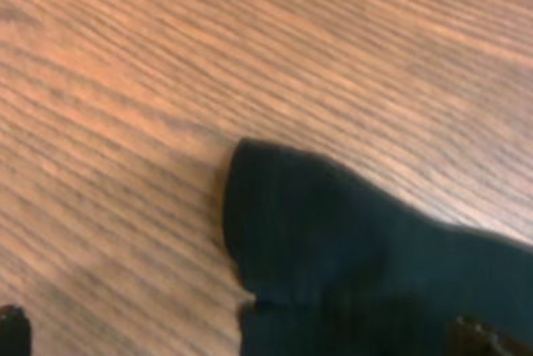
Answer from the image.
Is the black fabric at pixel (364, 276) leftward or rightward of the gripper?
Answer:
right
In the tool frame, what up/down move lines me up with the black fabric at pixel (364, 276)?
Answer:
down 27 mm
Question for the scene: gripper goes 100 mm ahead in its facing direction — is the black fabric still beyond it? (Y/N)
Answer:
N
